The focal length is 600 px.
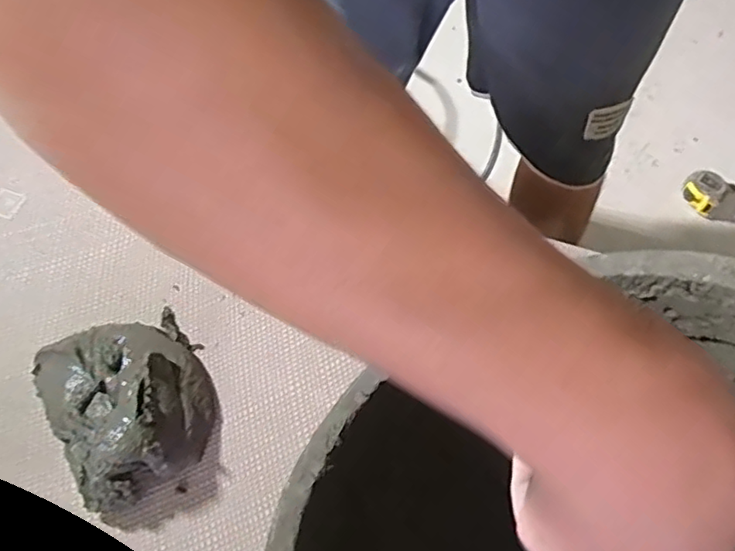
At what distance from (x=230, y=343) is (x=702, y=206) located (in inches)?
33.61

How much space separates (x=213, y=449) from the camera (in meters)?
0.560

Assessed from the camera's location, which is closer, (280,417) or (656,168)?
(280,417)

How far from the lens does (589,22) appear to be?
530mm

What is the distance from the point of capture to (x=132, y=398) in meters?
0.539

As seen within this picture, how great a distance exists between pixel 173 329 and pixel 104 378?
0.268 ft

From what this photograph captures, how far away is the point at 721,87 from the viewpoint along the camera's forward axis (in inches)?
48.62

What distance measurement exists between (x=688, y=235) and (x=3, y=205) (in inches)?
40.94

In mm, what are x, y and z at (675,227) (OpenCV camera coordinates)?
(541, -84, 1049)

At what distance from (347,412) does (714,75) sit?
126.2cm

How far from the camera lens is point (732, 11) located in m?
1.397

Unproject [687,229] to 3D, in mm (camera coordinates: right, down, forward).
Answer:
(559, -80, 1044)

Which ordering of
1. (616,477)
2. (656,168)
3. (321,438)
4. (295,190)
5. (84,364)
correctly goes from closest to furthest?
(295,190), (616,477), (321,438), (84,364), (656,168)

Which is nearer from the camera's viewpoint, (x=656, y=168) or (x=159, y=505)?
(x=159, y=505)

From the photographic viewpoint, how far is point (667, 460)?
0.174 metres

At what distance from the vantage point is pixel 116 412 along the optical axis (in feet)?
1.754

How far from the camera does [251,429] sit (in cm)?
56.8

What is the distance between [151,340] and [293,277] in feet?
1.553

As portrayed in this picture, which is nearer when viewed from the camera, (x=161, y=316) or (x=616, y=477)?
(x=616, y=477)

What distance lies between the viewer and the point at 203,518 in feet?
1.744

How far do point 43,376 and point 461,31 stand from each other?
24.03 inches

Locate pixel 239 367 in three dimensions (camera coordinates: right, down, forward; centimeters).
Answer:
(-12.8, 9.2, 59.7)

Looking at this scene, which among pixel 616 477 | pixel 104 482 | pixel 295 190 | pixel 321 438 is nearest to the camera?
pixel 295 190
